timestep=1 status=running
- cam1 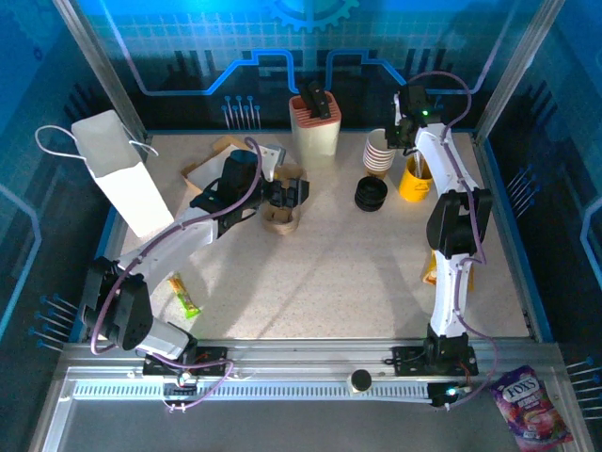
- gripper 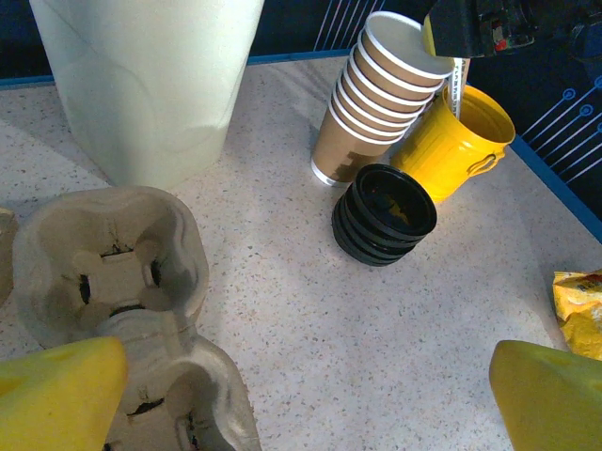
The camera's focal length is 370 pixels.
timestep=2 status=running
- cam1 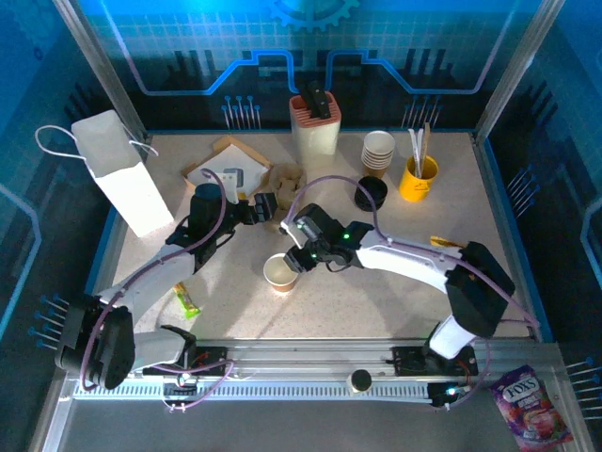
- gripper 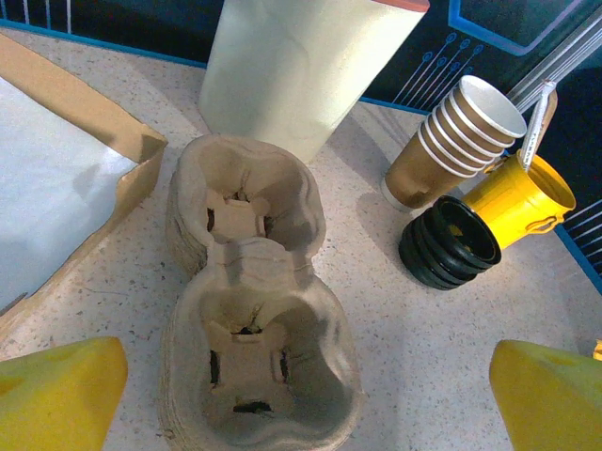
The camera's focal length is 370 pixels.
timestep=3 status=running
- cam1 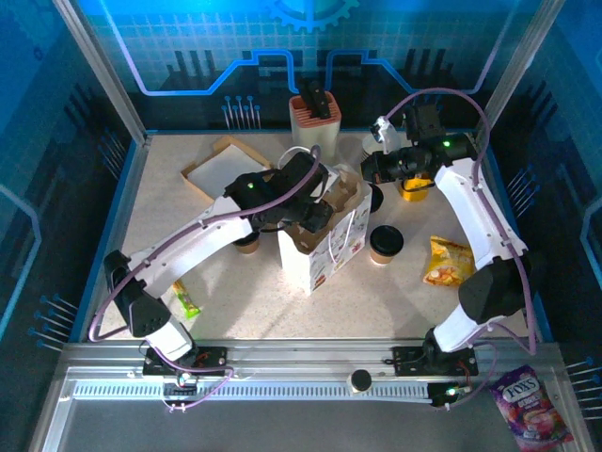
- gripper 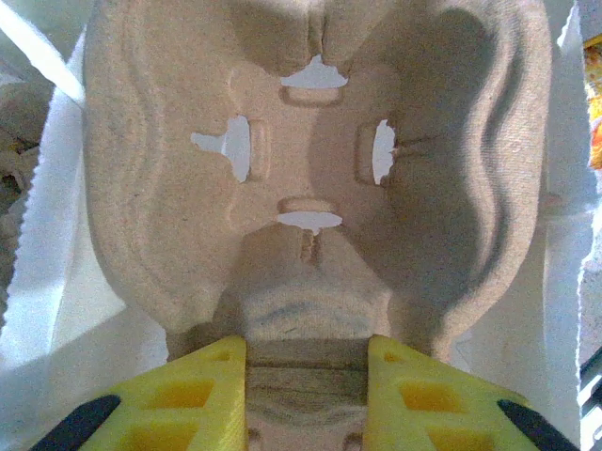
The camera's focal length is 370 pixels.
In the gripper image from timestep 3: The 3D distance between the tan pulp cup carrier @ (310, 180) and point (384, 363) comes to 6 centimeters.
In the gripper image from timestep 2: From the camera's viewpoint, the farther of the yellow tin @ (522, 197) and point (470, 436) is the yellow tin @ (522, 197).
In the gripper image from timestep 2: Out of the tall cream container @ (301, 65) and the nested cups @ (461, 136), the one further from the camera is the nested cups.
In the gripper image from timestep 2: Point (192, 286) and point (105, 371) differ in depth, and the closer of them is point (105, 371).
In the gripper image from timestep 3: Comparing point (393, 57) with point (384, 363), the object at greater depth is point (393, 57).
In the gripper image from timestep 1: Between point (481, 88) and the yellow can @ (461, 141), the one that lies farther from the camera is point (481, 88).
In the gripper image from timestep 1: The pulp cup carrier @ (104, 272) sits 26 centimeters from the camera.
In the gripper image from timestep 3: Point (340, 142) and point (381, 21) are 4 centimeters apart.
